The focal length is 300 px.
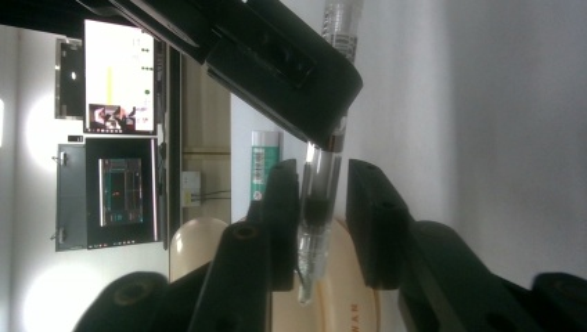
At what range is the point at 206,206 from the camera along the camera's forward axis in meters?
1.511

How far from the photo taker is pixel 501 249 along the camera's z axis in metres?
0.102

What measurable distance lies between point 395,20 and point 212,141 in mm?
1498

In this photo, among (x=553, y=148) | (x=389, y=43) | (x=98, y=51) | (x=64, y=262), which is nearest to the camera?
(x=553, y=148)

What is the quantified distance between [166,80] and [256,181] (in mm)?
1492

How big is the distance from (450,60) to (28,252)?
2.374 metres

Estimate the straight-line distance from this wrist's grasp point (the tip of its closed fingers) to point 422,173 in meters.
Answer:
0.052

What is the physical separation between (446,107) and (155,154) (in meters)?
1.886

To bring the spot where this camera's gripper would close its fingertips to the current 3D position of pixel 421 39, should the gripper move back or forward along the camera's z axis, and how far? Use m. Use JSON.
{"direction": "forward", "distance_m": 0.019}

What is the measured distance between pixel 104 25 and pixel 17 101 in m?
0.712

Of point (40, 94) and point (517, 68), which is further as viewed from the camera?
point (40, 94)

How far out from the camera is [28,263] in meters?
1.755

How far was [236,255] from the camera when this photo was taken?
63mm

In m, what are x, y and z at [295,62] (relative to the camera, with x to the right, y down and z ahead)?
(0.000, -0.024, 0.070)

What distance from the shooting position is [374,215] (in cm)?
7.5

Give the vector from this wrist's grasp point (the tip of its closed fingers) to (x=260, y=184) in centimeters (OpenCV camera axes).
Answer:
(-4.0, 1.0, 16.9)

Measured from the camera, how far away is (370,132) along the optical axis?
0.166m

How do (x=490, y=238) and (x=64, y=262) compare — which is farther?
(x=64, y=262)

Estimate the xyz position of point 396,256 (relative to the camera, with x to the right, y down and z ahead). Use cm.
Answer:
(2.6, 2.3, 7.6)

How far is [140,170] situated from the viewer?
177.3 centimetres

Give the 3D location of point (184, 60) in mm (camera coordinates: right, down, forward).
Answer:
(-570, -556, 1564)

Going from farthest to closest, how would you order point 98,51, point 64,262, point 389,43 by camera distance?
point 64,262, point 98,51, point 389,43

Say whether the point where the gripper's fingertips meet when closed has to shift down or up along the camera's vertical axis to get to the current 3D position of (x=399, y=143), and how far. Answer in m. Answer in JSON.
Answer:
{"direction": "up", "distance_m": 0.019}

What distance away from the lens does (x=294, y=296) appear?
0.446ft

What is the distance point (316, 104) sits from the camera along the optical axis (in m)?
0.073

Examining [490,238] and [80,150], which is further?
[80,150]

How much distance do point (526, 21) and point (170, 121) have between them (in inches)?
62.32
